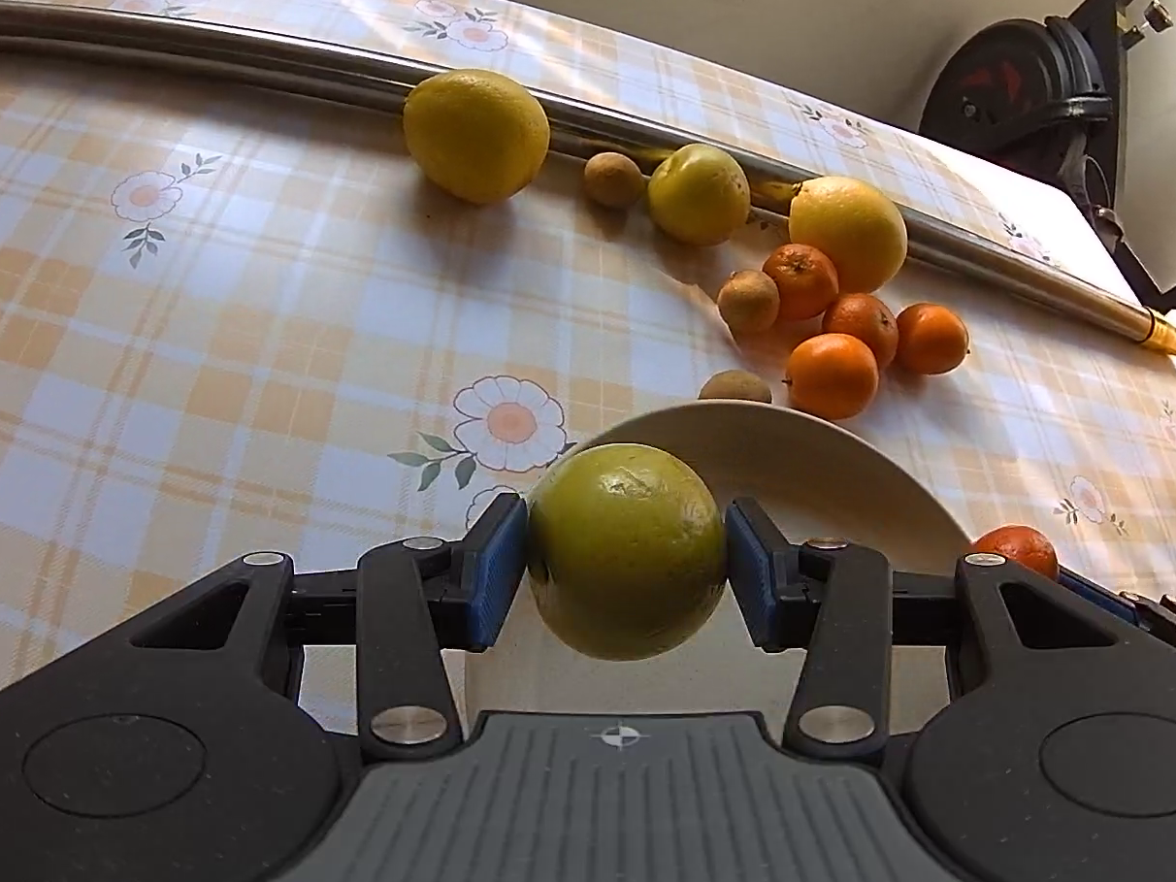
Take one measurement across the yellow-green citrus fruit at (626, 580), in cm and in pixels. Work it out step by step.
Real size ≈ 4.2 cm
Opposite edges: (625, 443), (628, 661)
Size in pixels = √((628 − 625)² + (661 − 443)²) = 218 px
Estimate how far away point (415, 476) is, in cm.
21.8
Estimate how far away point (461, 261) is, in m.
0.283
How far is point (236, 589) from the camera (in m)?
0.083
